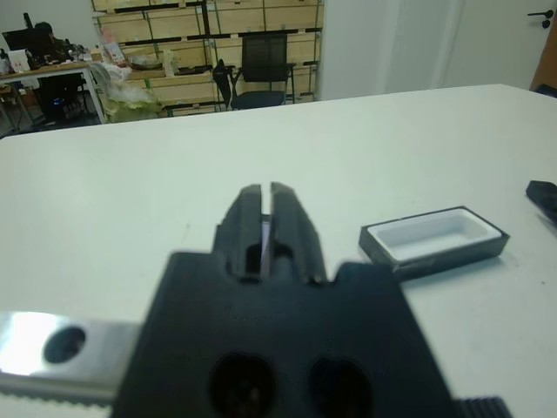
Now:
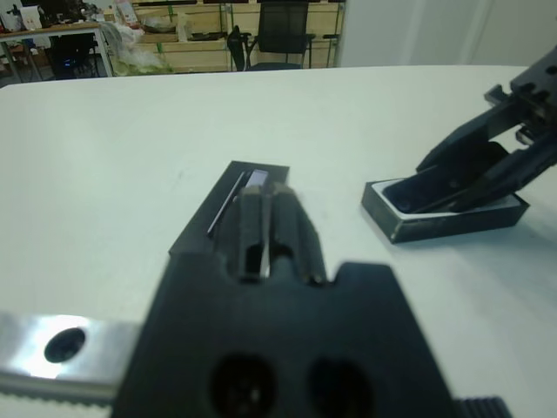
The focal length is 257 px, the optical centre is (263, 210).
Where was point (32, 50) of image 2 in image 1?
[20, 91]
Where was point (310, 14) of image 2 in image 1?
[289, 44]
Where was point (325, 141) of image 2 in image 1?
[318, 180]
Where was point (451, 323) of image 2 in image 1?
[451, 361]
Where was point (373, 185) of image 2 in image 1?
[369, 229]
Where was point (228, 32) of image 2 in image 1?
[213, 66]
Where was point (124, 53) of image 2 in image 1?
[113, 91]
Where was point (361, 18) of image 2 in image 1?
[337, 45]
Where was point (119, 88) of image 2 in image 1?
[116, 134]
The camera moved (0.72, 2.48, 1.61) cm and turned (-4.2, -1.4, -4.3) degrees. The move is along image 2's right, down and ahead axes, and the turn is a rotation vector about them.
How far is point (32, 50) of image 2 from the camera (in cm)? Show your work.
Match in image 1: (20, 91)
Lens distortion: too large to triangulate
Depth by eye ≈ 264.5 cm
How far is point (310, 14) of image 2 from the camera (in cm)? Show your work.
Match in image 1: (289, 44)
Lens distortion: small
Without the rotation = (289, 44) rotated by (4.2, 1.4, 4.3) degrees = (311, 18)
Shift in y = 18 - 14 = 4 px, too small to triangulate
Depth by eye ≈ 190.0 cm
